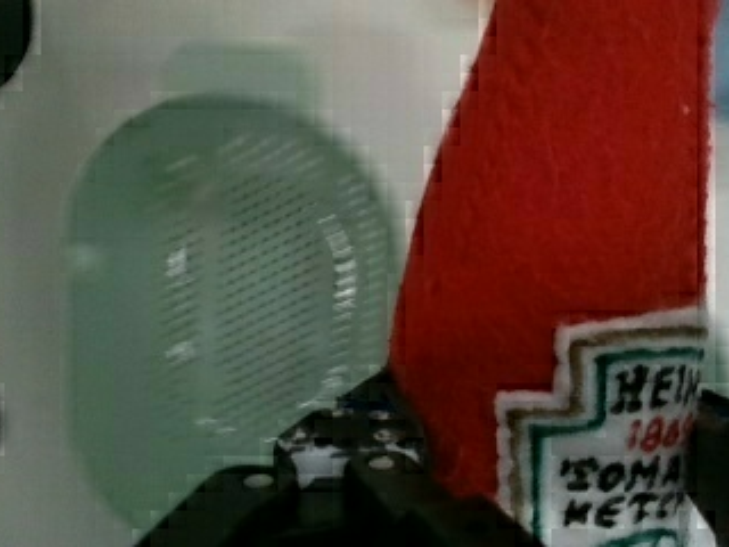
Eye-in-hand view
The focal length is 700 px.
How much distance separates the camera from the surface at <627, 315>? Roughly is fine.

About 11 centimeters.

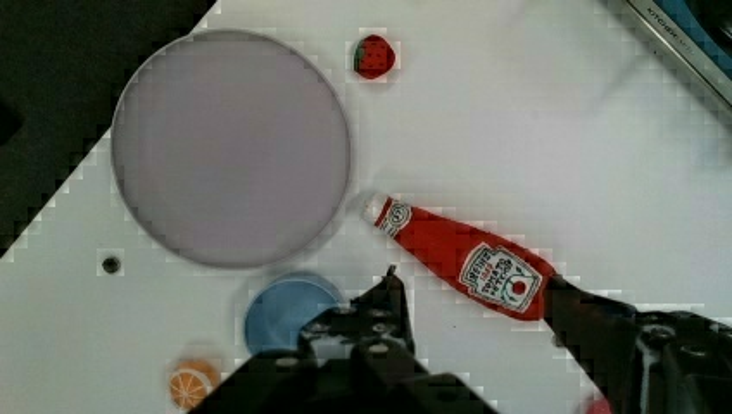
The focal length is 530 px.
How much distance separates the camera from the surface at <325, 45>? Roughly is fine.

About 56 centimeters.

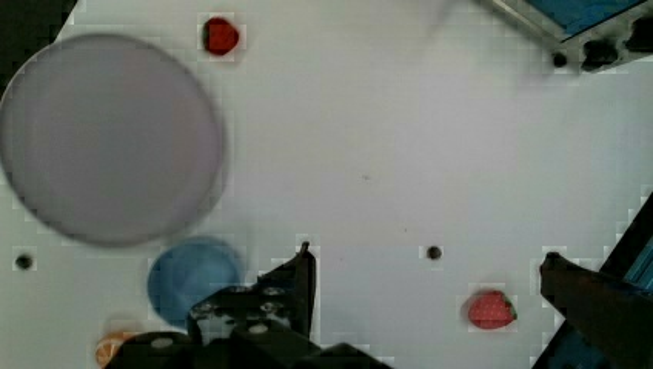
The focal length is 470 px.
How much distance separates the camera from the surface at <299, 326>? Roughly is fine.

About 12 centimeters.

